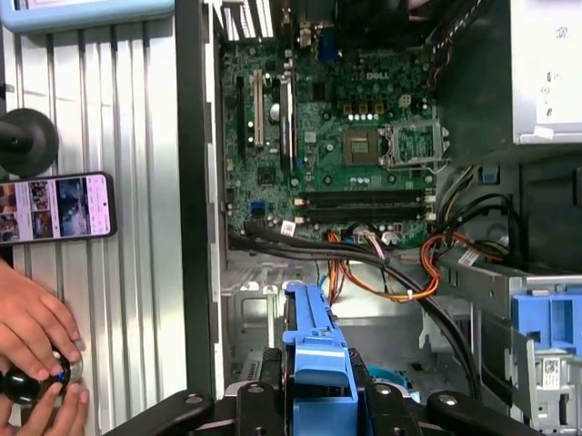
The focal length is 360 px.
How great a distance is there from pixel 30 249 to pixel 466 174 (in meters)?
0.53

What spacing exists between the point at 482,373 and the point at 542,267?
12.3 centimetres

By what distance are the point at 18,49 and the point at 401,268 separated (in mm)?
538

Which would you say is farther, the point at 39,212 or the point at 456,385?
the point at 39,212

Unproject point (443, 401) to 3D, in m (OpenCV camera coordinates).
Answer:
(0.045, 0.053, 0.106)

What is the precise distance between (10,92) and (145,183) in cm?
20.3

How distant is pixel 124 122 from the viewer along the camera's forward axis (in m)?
0.44

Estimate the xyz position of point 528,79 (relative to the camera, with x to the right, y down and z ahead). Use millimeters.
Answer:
(186, -112, 278)

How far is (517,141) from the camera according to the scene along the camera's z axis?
0.915 feet

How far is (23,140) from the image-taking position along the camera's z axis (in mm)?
417

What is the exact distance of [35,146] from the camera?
1.416 ft

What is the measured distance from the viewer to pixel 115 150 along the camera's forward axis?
0.44 m

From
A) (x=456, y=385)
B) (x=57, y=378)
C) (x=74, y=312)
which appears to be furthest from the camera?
(x=74, y=312)

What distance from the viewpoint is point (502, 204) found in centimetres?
42.7

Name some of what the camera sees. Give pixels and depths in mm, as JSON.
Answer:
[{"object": "blue carrier", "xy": [313, 354], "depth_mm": 126}, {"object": "phone", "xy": [59, 207], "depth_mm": 429}]

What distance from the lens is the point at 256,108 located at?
40.6 cm

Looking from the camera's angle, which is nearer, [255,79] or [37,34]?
[255,79]

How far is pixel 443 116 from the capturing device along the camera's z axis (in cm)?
40.7
